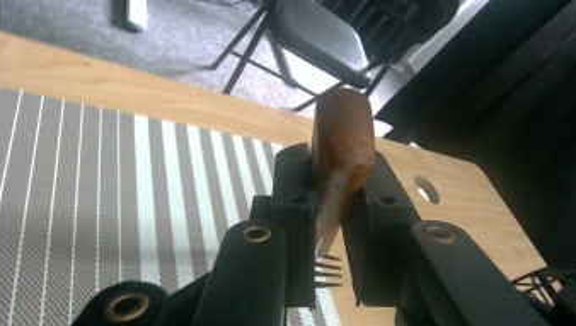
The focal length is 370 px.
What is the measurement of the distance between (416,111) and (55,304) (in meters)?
1.57

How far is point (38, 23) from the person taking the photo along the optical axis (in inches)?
43.96

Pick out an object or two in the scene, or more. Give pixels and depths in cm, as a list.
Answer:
- grey-and-white striped cloth mat (58, 198): 22.6 cm
- brown wood handle (339, 159): 8.0 cm

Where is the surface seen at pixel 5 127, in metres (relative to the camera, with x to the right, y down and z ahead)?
(-0.181, -0.023, 0.235)

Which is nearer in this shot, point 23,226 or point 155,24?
point 23,226

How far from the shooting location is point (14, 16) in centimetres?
108.1

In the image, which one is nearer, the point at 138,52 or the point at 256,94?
the point at 138,52

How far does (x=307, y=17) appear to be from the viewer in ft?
3.78

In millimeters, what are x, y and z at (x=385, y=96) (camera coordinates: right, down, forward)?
(601, -408, 2261)

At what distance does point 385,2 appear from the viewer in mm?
961

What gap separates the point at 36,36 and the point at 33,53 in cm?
101.2

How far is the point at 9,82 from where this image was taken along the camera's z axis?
0.836 ft

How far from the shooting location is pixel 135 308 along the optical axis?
58mm

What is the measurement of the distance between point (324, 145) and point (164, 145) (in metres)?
0.24

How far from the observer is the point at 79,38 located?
3.842 feet

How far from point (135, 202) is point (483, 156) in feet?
5.12

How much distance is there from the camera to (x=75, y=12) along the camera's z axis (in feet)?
4.04

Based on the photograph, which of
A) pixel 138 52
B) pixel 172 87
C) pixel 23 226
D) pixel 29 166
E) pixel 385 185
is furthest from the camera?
pixel 138 52
